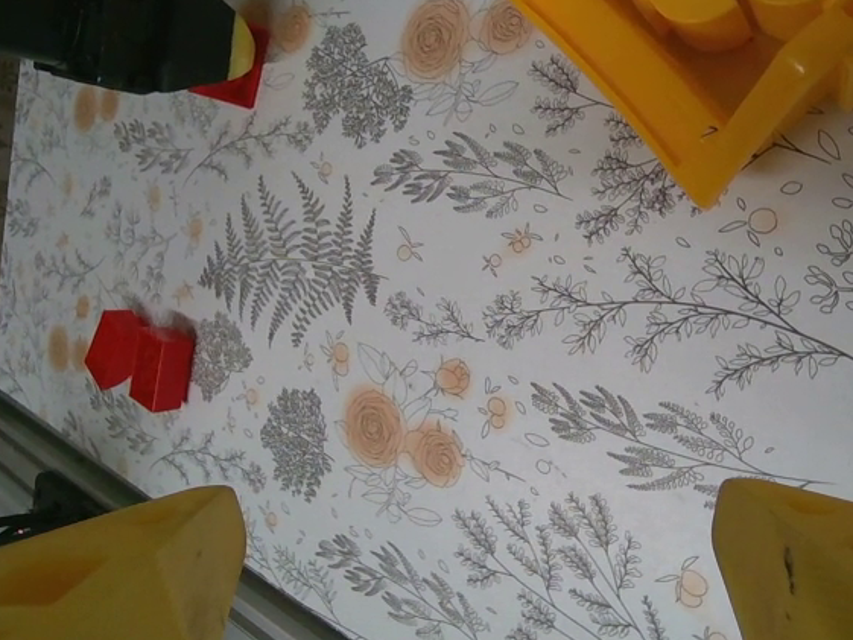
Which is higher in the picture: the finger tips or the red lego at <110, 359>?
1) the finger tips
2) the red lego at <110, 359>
2
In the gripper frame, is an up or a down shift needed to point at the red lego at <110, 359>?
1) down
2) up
1
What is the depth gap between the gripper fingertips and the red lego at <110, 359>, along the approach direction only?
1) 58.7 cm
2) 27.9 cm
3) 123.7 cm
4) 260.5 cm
2
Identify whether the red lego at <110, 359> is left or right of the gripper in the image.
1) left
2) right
1
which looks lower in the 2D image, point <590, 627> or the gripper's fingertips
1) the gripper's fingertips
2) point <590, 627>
2
